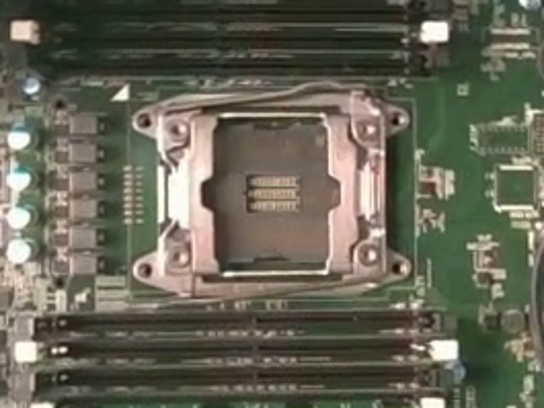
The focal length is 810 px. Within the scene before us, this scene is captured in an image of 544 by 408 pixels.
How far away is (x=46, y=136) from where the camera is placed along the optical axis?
12.33 inches

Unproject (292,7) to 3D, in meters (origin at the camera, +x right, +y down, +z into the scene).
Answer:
(0.008, -0.075, 0.310)

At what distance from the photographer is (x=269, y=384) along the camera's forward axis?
0.304 metres

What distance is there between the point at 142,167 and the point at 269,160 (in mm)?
48

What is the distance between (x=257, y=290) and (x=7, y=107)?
118 mm

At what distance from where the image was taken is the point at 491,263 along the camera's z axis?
30.7 centimetres

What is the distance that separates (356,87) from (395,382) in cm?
11.2

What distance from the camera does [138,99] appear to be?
0.314 metres

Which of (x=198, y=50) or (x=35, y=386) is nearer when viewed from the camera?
(x=35, y=386)

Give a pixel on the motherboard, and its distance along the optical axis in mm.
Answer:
(485, 208), 308 mm

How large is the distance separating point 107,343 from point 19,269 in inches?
1.73

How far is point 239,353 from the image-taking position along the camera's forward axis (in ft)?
0.998

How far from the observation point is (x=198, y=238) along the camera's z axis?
0.301 meters

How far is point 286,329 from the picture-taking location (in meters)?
0.304

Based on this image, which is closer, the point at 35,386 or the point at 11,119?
the point at 35,386

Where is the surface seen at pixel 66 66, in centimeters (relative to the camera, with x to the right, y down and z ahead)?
(-7.7, -5.2, 31.2)

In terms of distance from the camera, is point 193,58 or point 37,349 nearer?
point 37,349

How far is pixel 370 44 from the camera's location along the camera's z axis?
308 millimetres
